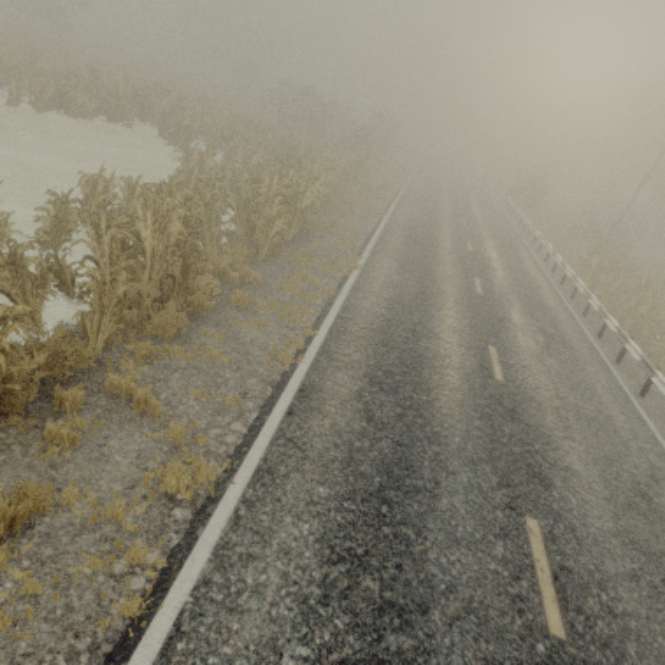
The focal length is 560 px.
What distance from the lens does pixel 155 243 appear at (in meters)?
9.59

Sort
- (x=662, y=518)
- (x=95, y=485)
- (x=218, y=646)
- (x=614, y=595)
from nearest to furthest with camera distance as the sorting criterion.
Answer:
(x=218, y=646) < (x=95, y=485) < (x=614, y=595) < (x=662, y=518)

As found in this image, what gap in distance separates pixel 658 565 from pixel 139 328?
322 inches

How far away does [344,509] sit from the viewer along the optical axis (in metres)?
6.72

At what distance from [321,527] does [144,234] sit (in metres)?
5.66

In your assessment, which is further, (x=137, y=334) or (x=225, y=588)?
(x=137, y=334)

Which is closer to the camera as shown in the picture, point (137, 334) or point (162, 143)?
point (137, 334)

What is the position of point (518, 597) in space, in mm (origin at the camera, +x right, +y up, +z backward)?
(1998, -2781, -6344)

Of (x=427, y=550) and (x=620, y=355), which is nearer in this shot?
(x=427, y=550)

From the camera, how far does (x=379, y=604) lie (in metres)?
5.71

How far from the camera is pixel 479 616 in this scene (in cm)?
595

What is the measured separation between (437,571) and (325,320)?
6.06 meters

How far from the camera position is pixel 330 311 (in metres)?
12.0

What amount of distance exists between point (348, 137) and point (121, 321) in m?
34.1

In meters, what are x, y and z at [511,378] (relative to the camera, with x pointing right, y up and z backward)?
(3.70, -0.87, -11.69)

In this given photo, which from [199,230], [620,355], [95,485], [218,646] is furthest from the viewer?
[620,355]

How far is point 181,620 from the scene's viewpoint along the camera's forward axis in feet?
16.5

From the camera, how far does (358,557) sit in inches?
242

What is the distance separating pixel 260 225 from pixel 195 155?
581cm
